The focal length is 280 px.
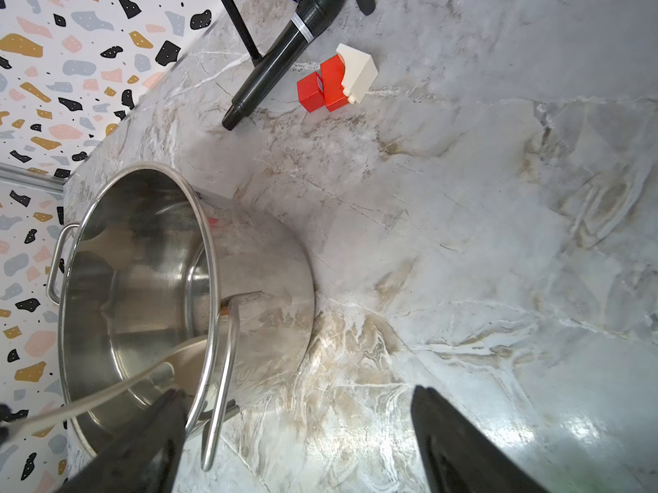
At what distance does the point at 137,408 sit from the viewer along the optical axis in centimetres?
28.4

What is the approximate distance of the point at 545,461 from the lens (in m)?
0.24

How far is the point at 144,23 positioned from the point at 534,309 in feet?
2.38

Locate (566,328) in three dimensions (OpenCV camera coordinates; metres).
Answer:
(0.191, 0.062, 0.246)

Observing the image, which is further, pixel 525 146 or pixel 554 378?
pixel 525 146

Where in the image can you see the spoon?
(188, 363)

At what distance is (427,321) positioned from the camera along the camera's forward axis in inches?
11.36

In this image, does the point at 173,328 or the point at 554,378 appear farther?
the point at 173,328

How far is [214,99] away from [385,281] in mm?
411

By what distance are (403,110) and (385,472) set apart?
359 millimetres

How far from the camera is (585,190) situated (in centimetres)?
24.9

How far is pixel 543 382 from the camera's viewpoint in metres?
0.25

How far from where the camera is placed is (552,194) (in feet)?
0.84

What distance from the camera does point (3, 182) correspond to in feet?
2.06

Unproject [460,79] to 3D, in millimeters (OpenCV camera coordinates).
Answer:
(132, -159, 297)

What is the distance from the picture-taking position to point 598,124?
0.819ft

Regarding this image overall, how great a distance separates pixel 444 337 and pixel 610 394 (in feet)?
0.37

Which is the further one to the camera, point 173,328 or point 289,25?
point 173,328
